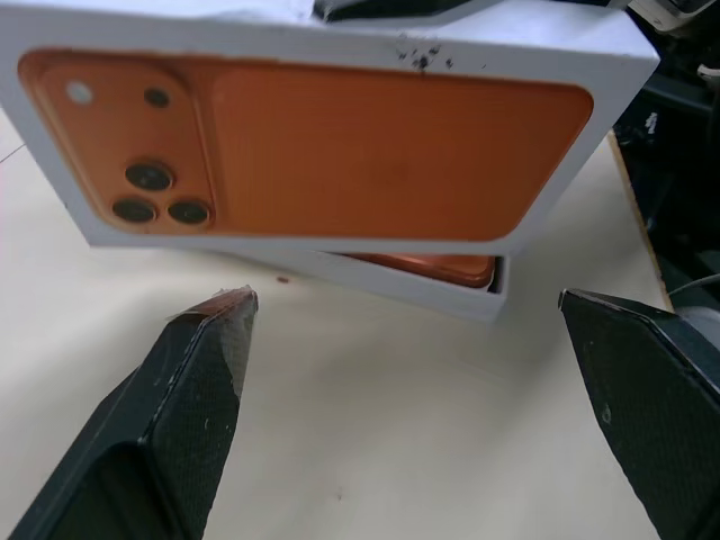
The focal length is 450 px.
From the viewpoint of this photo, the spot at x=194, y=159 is 0.130 m away.
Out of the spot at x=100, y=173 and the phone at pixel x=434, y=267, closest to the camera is the spot at x=100, y=173.
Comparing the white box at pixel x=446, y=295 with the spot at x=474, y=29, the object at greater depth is the white box at pixel x=446, y=295.
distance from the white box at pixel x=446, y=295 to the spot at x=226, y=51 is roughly 0.143 m
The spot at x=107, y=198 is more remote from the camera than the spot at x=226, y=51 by 0.036 m.
